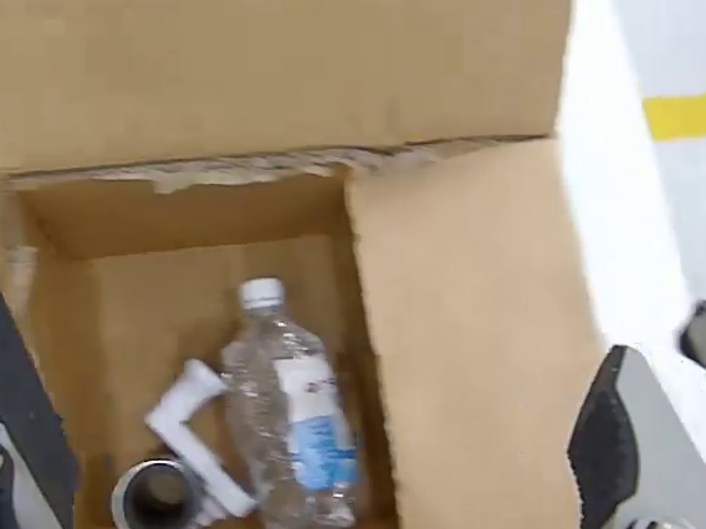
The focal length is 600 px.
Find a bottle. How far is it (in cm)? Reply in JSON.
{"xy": [284, 409], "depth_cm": 38.1}
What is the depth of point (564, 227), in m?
0.336
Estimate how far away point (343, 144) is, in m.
0.319
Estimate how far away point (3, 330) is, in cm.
10.6
